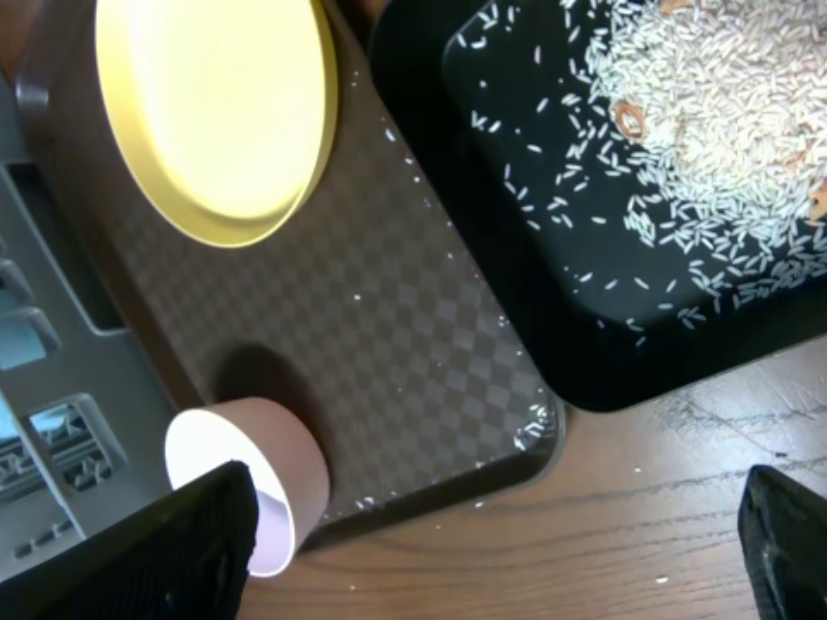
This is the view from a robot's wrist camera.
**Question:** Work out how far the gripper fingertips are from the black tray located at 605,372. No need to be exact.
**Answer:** 16 cm away.

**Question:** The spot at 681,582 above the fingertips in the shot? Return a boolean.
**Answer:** False.

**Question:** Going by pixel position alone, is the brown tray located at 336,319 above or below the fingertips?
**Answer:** The brown tray located at 336,319 appears above the fingertips in the camera image.

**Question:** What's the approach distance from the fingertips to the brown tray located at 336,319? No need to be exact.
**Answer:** 23 cm along the approach axis.

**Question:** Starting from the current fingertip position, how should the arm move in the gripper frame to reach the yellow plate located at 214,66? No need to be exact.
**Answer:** 16 cm left, 7 cm up and 27 cm forward to reach the yellow plate.

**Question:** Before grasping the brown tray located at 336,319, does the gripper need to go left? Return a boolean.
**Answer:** True

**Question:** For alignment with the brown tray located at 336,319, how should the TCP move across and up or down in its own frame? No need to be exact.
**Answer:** In the gripper frame, pointing the fingers straight at the brown tray located at 336,319 calls for a shift of 9 cm left and 7 cm down.

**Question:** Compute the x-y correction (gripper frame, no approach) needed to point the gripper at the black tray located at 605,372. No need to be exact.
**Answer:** Aligning the claw with the black tray located at 605,372 in the gripper's own frame takes 5 cm right and 6 cm down.

